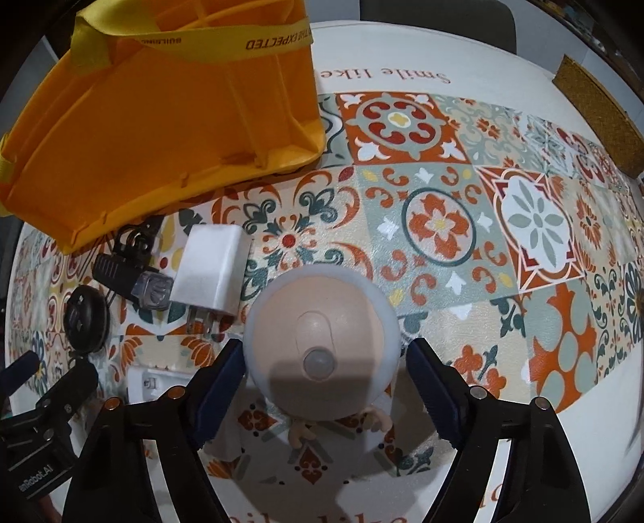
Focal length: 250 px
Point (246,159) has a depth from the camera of 143mm.
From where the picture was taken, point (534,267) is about 126mm away.
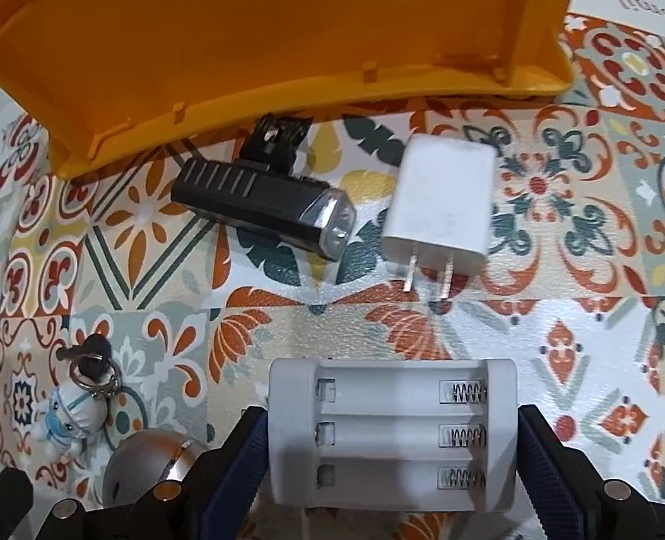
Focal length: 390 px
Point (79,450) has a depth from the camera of 141mm.
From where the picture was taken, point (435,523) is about 113mm away.
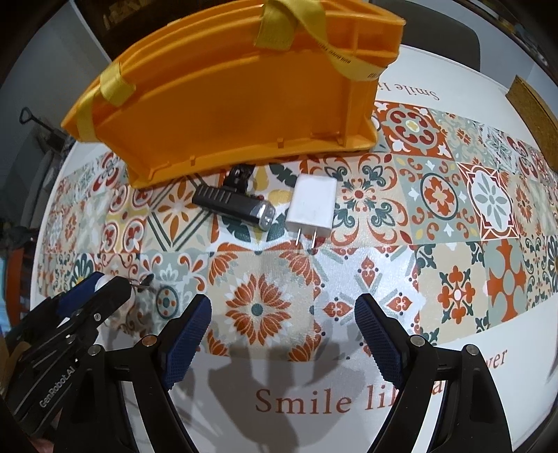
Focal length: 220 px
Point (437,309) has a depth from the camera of 146mm.
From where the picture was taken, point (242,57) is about 98mm away.
